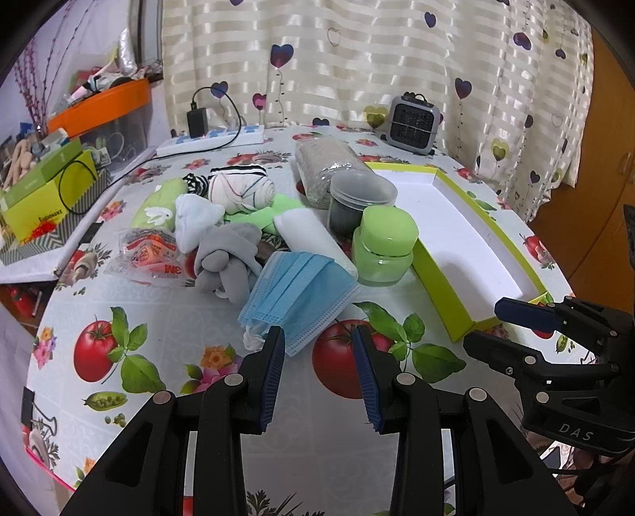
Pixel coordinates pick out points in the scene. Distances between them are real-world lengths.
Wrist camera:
- Tell me how far it is between the spot at x=122, y=356 and the spot at x=126, y=289.
- 8 centimetres
- Give me the range from the camera to the spot at x=352, y=372.
- 17 centimetres
- Estimate the camera's range to the spot at x=122, y=356.
- 15 centimetres
- Does the camera see the spot at x=117, y=221 at a greater distance than the spot at x=507, y=307? Write 1 for yes and 0 for no.
- 1
- In this picture, how far from the camera is the spot at x=308, y=295?
- 17 centimetres
- Estimate how far from the lens the spot at x=439, y=191 is.
- 37 centimetres
- Where along the depth axis is the spot at x=126, y=289, counting from the camera?
- 20 centimetres
- Any idea how far the spot at x=439, y=191 is from the spot at x=117, y=221?
- 53 centimetres
